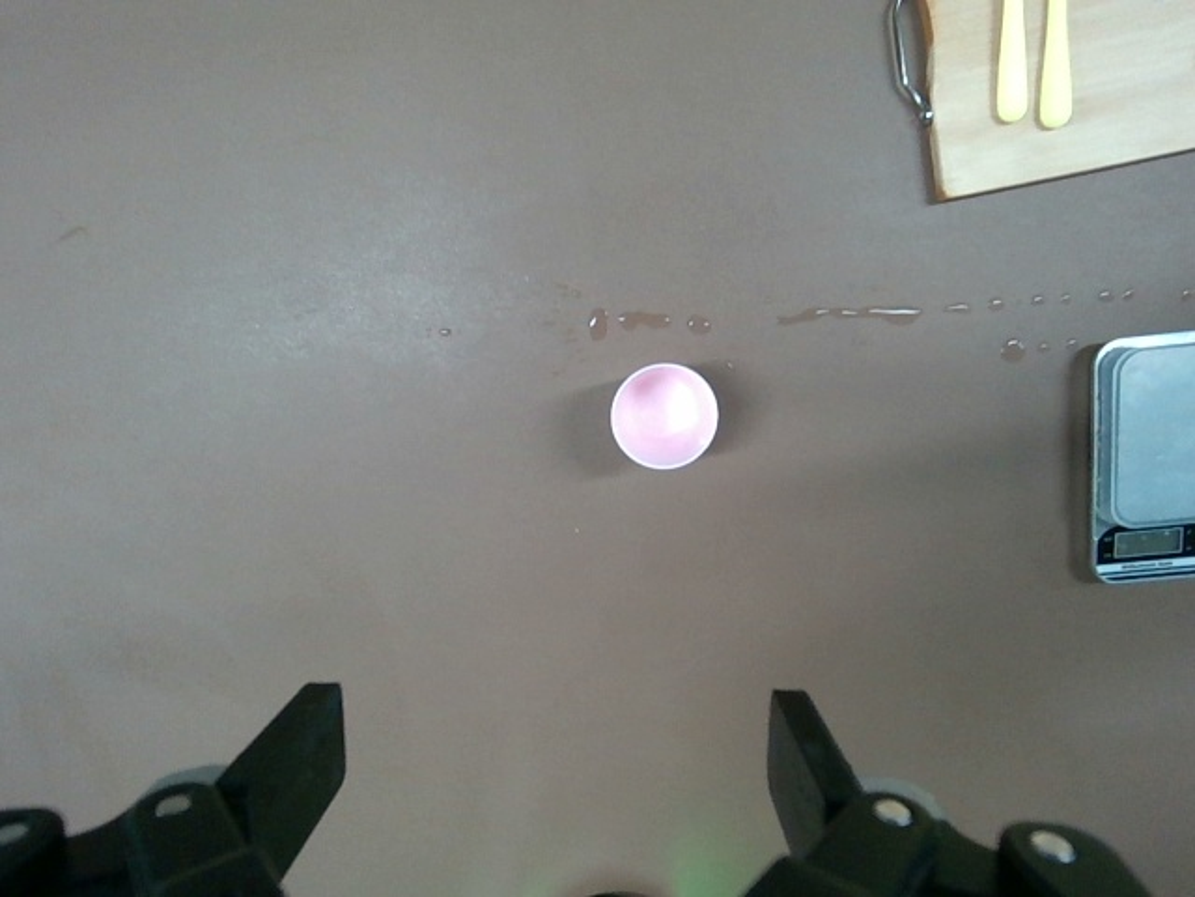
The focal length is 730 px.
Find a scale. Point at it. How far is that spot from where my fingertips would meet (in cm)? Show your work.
Where the fingertips would meet: pixel (557, 730), depth ≈ 16.4 cm
Scale: pixel (1143, 378), depth ≈ 55.4 cm
Ahead = object depth - fingertip depth = 55.4 - 16.4 = 39.0 cm
Right of the fingertips ≈ 42.8 cm
Down from the fingertips ≈ -12.3 cm
Straight-line distance = √(ahead² + right² + down²) = √(39.0² + 42.8² + (-12.3)²) = 59.2 cm
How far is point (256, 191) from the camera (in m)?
0.585
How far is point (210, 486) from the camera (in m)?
0.630
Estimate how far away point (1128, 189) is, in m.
0.566
